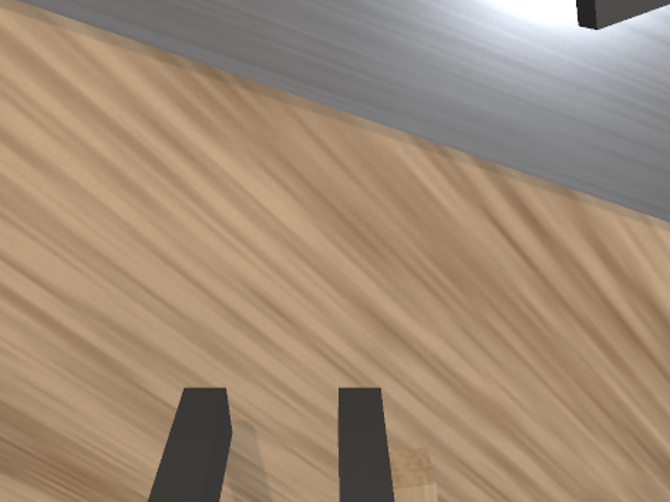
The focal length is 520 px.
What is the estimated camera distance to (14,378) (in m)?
0.13

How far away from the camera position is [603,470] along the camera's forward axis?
156mm

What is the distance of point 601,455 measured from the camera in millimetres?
153

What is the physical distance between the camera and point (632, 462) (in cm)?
15.6

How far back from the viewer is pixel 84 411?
133mm

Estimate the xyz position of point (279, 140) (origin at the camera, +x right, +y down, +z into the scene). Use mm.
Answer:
(-11, -22, 102)

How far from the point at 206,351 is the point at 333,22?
8.0cm

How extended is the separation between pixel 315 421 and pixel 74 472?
70mm

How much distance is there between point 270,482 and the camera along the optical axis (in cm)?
15.1

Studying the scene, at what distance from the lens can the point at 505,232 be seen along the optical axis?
0.12m

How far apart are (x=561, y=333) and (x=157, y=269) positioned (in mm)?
99

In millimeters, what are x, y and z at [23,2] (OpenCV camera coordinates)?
(-53, -42, 86)

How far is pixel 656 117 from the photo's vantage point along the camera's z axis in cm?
10.3

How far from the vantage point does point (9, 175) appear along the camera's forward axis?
0.333 feet

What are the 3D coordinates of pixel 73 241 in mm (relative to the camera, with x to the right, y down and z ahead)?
(-56, -2, 109)

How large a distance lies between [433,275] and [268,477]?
7.9 centimetres

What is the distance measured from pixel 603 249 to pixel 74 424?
13.9cm

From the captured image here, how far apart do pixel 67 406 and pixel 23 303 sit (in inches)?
1.26
